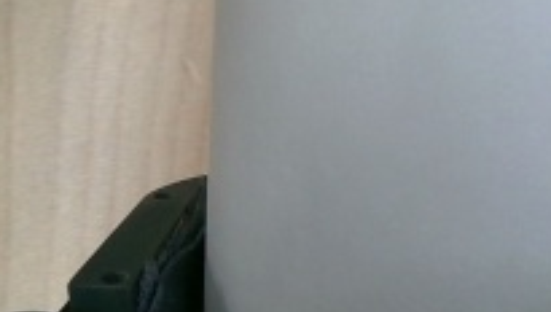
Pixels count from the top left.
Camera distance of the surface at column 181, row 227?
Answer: 9 centimeters from the camera.
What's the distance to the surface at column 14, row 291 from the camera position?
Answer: 14 centimeters.
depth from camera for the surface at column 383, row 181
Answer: Around 6 centimeters.
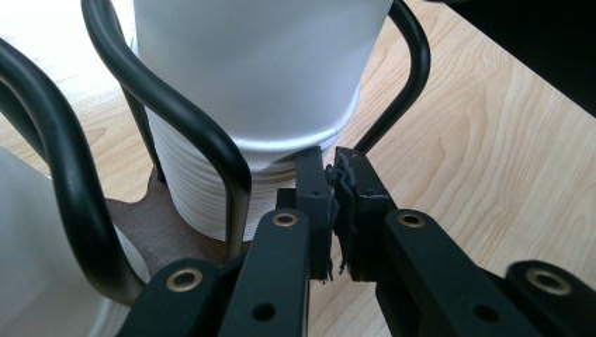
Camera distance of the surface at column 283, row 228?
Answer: 7 centimeters from the camera.
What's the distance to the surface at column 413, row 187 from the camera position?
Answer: 23 centimeters.
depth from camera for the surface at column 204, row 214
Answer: Around 13 centimeters.
